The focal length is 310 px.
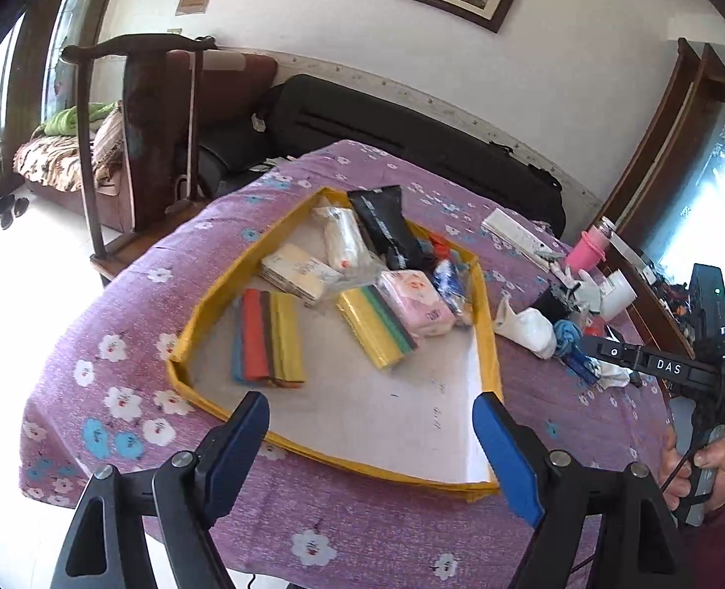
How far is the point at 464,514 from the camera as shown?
0.165 m

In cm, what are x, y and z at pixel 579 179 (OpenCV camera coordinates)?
(142.3, -79.2, 155.4)

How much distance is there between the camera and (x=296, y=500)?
0.144m

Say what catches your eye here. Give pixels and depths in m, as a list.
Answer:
- dark wooden chair (139, 127): 0.503 m
- yellow-rimmed tray (484, 326): 0.293 m
- black sofa (423, 132): 1.472 m
- pink tissue pack (415, 301): 0.294 m

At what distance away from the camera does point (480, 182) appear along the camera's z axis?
1536mm

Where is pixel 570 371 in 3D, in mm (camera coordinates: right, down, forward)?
(297, 107, 354)

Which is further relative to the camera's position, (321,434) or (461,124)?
(461,124)

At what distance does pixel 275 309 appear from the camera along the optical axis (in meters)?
0.230

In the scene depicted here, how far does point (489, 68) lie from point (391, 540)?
201.8 centimetres

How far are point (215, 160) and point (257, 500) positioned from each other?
52.33 inches

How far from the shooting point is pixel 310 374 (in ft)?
0.722

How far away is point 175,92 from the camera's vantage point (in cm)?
83.6

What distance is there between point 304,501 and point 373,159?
0.729m

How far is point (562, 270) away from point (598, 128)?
1604 millimetres

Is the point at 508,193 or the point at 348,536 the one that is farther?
the point at 508,193

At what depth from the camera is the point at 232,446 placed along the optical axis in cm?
7.7

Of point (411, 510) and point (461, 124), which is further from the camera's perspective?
point (461, 124)

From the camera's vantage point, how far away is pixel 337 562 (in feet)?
0.405
